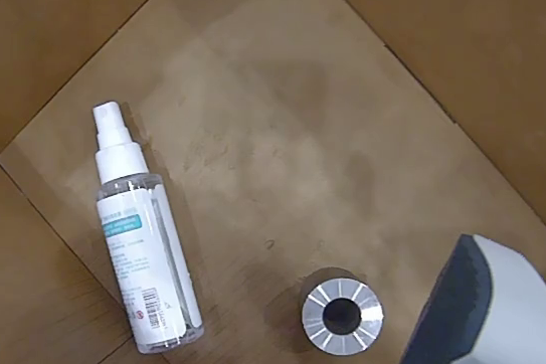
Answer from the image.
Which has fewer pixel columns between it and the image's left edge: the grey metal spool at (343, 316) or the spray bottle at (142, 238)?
the spray bottle
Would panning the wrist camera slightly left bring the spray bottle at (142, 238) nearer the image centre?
yes
